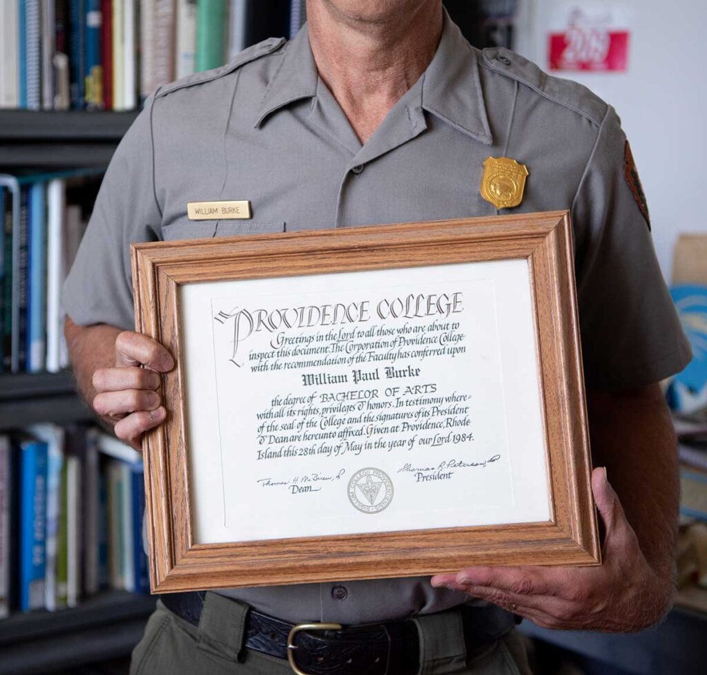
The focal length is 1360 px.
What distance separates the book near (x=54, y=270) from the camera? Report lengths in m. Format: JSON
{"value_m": 1.88}

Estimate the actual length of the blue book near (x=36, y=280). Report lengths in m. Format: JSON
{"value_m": 0.26}

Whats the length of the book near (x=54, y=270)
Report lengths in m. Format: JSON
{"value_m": 0.27}

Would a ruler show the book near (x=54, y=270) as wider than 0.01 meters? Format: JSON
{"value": true}

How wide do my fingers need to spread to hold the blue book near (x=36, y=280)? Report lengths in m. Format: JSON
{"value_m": 0.02}

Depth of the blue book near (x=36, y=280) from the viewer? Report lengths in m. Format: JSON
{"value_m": 1.87}

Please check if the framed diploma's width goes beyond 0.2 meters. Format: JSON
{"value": true}

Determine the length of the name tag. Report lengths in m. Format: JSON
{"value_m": 0.06}

